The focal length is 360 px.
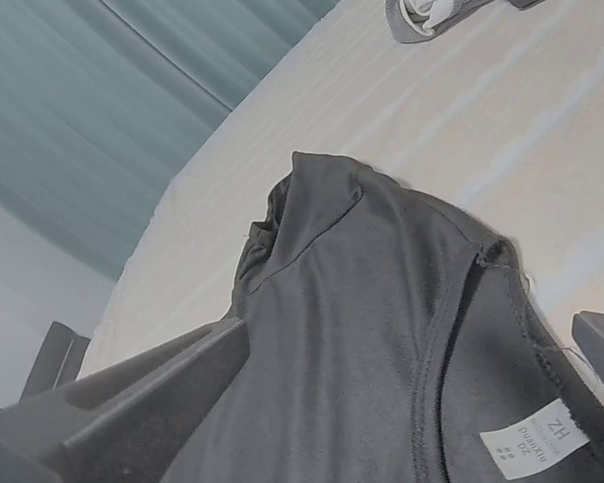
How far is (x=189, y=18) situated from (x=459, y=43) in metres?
1.476

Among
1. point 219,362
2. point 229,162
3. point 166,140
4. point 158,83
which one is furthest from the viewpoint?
point 166,140

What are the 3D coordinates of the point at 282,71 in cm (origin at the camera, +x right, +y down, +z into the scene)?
(-7.4, -47.9, 96.7)

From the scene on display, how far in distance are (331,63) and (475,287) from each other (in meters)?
0.543

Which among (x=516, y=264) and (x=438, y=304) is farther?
(x=438, y=304)

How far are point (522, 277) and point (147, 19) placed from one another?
174.3 centimetres

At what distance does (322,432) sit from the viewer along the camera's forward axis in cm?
18.8

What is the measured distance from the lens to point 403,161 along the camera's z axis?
0.818 feet

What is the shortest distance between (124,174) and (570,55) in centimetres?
214.0

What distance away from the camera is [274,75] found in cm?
106.2

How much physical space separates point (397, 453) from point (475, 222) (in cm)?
11.3

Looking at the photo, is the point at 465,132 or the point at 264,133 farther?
the point at 264,133

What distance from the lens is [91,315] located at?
2376mm

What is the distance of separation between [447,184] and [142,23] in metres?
1.686

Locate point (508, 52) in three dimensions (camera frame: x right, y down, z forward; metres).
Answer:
(0.147, -0.134, 0.204)

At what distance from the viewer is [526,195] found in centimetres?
15.0

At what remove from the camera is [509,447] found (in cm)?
10.0

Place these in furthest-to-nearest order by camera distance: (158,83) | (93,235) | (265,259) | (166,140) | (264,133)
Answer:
(93,235)
(166,140)
(158,83)
(264,133)
(265,259)

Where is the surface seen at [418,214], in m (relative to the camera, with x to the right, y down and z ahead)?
(0.065, -0.014, 0.194)

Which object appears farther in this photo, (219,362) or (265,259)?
(265,259)

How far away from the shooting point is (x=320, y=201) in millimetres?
303

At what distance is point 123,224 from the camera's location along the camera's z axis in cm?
220.3

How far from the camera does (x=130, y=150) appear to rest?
6.013 ft
